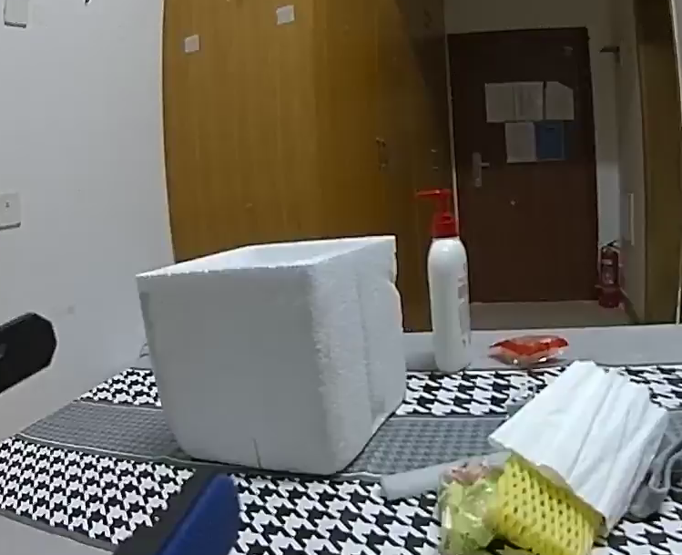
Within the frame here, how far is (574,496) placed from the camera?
28.8cm

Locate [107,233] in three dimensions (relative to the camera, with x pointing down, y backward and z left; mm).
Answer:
(-140, -1620, 728)

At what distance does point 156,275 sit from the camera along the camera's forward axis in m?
0.435

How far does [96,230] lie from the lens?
1566mm

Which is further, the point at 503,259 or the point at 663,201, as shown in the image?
the point at 503,259

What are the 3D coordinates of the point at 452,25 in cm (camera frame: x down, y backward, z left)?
(-191.8, -386.4, -76.1)

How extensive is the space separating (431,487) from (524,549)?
9.3cm

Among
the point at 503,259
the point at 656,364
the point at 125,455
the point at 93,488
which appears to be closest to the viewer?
the point at 93,488

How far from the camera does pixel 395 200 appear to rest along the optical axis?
2.520 meters

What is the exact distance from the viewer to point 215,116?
5.885 feet

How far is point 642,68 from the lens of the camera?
2516mm

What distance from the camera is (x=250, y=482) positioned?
16.37 inches

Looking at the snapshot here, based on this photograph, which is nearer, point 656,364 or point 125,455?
point 125,455

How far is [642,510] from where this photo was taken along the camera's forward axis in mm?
282

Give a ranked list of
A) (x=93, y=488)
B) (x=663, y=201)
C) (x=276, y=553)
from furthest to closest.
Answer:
(x=663, y=201), (x=93, y=488), (x=276, y=553)

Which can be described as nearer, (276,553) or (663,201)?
(276,553)

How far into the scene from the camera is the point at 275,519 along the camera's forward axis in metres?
0.358

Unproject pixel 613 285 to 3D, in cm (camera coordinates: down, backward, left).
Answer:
(4.3, -357.4, -189.0)

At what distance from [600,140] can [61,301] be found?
11.752 ft

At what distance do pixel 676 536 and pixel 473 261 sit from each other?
3.945 m

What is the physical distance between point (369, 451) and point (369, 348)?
0.279 feet

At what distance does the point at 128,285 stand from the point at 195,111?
613 mm

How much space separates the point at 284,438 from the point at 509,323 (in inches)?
127.07
